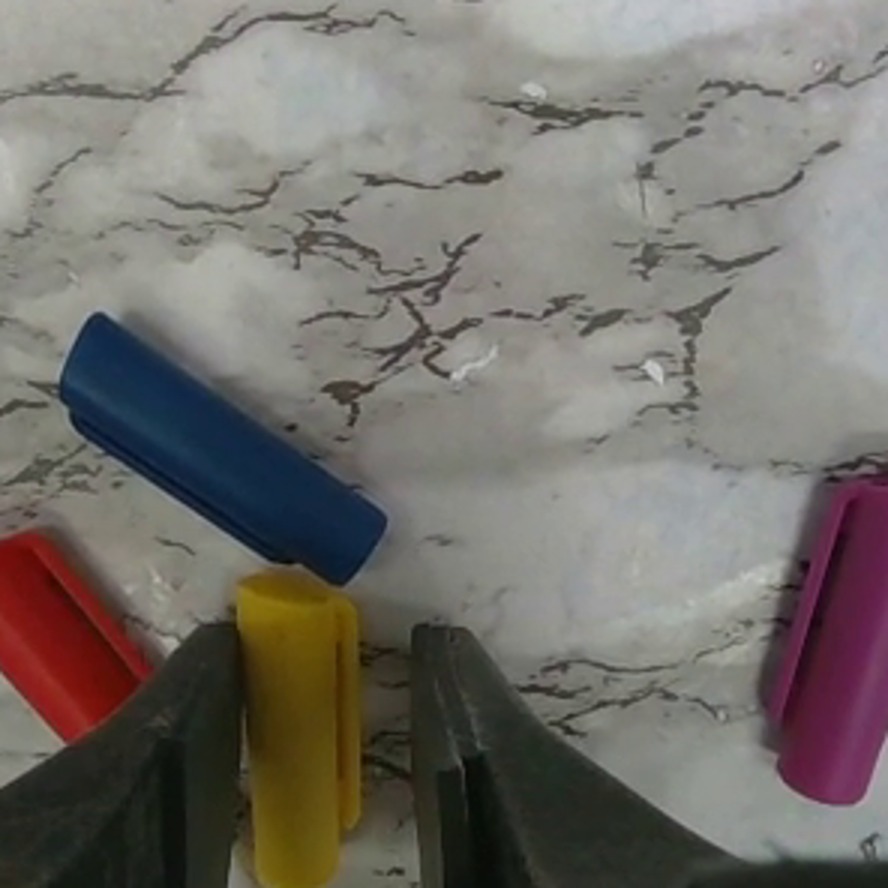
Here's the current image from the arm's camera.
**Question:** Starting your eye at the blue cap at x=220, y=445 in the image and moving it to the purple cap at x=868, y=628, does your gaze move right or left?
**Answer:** right

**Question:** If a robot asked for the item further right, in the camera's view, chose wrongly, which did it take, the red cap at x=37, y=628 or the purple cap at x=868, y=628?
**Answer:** the red cap

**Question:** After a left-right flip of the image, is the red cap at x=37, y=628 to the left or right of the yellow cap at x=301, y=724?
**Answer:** right

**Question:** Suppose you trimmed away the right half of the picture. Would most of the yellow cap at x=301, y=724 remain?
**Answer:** yes

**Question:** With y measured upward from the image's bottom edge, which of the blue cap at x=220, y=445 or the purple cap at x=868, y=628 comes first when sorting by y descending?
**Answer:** the blue cap

